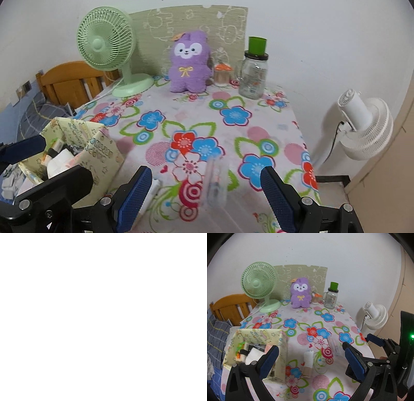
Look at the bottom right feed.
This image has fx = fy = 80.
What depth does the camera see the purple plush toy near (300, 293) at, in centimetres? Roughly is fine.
48 cm

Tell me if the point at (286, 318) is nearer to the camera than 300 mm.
No

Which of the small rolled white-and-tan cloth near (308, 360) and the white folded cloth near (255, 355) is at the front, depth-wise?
The white folded cloth

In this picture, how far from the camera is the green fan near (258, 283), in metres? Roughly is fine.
0.29 m

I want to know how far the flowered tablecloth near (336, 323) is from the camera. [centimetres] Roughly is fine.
43 cm

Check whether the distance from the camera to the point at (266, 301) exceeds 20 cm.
Yes

